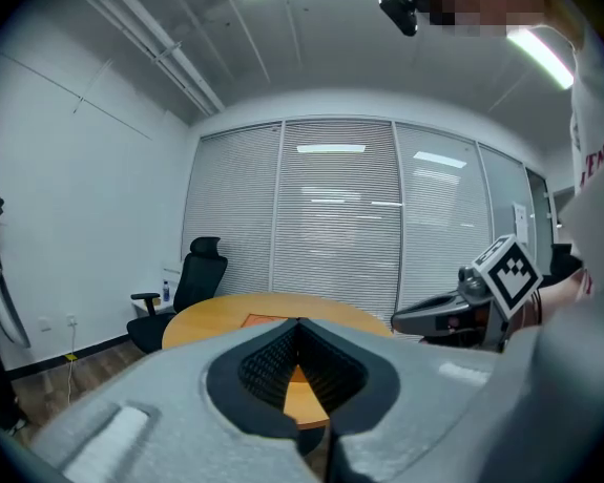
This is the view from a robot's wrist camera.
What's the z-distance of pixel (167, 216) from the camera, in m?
About 1.53 meters
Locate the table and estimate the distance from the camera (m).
(221, 316), 0.68 meters
